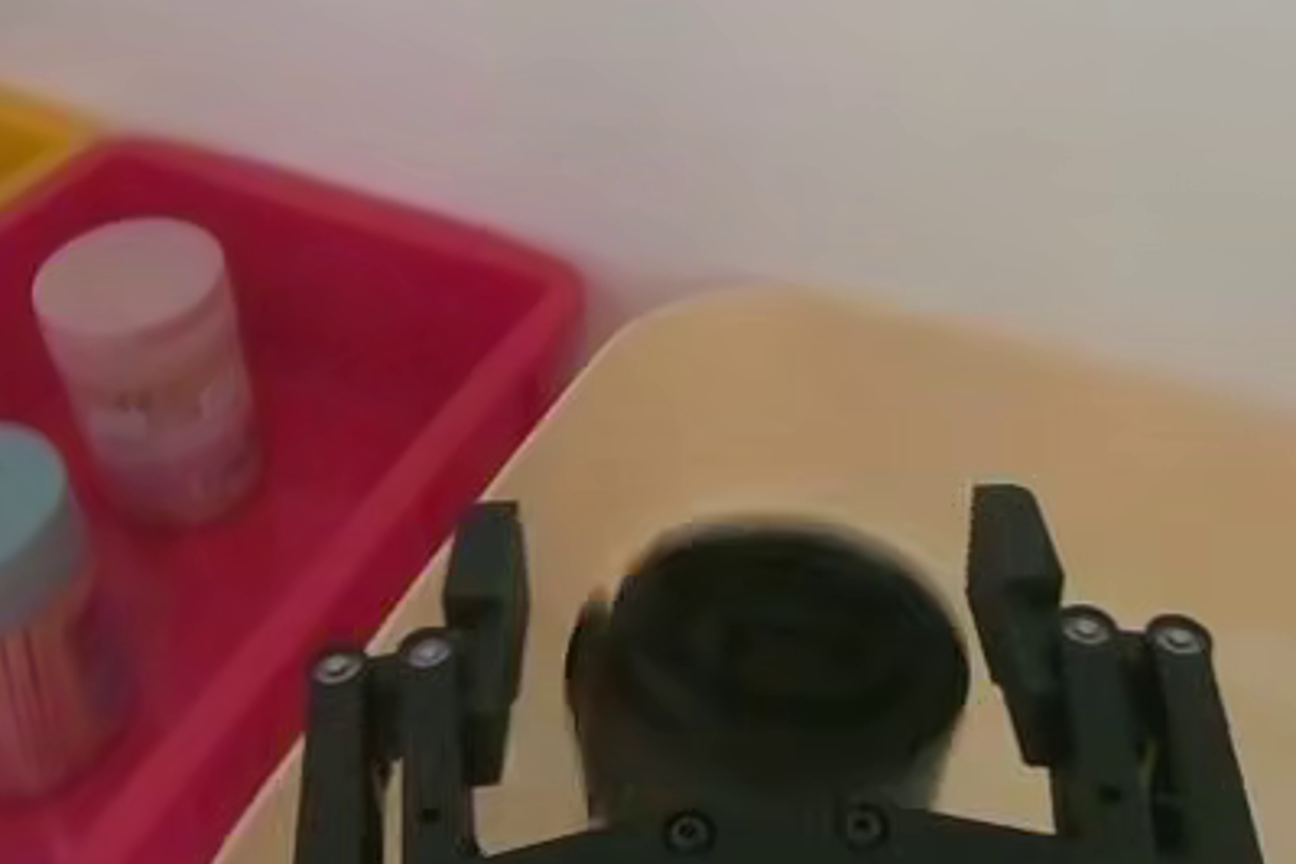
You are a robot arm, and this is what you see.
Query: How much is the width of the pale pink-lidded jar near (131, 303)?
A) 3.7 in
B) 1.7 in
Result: B) 1.7 in
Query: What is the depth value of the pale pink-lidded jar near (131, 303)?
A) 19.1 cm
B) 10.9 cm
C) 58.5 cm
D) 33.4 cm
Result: D) 33.4 cm
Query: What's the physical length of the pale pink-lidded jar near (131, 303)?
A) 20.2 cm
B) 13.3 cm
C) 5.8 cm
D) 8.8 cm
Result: D) 8.8 cm
